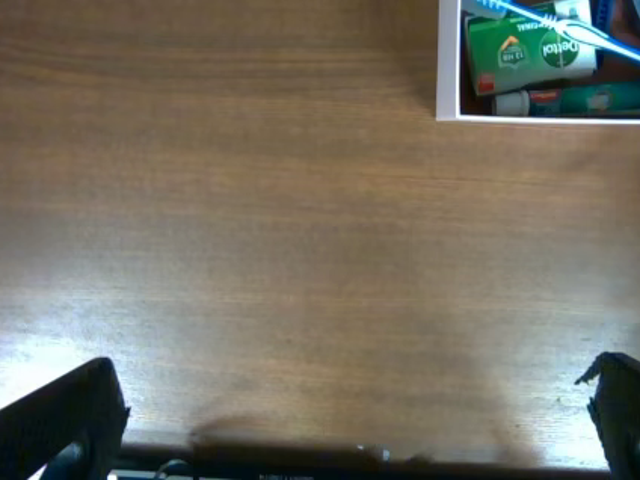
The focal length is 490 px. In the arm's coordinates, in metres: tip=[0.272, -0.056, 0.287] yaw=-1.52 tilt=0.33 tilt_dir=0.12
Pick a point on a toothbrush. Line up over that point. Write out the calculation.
Toothbrush: at (491, 3)
Where the gripper would land: (371, 203)
Error right in the picture ≈ 0.079 m
Error up in the picture ≈ 0.140 m
Picture right, in the arm's axes = (cos(yaw), sin(yaw)) = (cos(-1.52), sin(-1.52)) = (0.051, -0.999)
Picture up, in the arm's axes = (-sin(yaw), cos(yaw)) = (0.999, 0.051)
Move = error right × picture right + error up × picture up = 0.079 × (0.051, -0.999) + 0.140 × (0.999, 0.051) = (0.144, -0.072) m
Target = tip + move = (0.272, -0.056) + (0.144, -0.072) = (0.416, -0.128) m
Distance to move = √(0.144² + (-0.072)²) = 0.161 m
Lined up before the move (within 0.02 m)? 0.161 ≥ 0.02, so no
